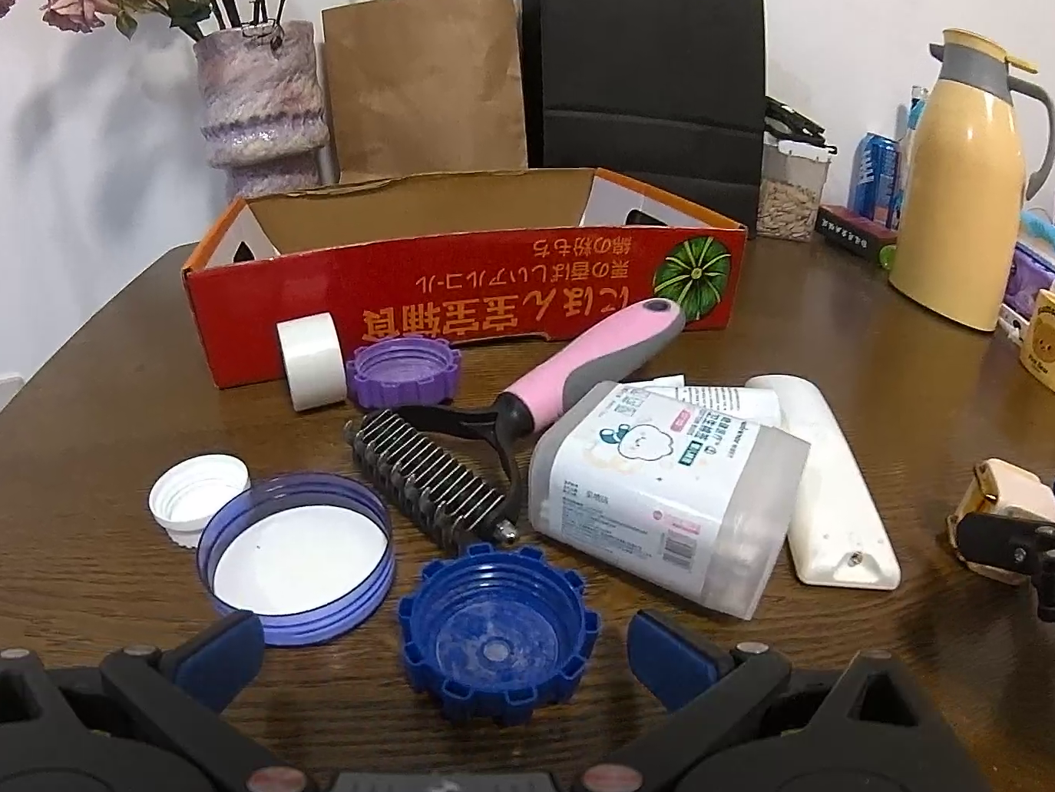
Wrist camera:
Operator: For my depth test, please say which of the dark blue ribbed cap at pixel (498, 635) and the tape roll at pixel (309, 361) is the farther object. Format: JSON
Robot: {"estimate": "tape roll"}
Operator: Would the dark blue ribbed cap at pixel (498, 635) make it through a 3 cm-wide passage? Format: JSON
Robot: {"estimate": false}
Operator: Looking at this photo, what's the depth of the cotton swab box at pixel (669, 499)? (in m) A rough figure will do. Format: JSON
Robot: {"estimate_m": 0.15}
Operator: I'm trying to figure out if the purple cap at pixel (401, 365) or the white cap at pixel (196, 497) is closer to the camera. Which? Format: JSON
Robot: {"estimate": "white cap"}
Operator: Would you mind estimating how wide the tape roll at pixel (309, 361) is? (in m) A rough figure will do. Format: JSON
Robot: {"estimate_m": 0.03}
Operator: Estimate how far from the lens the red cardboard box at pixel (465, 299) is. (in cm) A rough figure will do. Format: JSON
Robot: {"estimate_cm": 30}
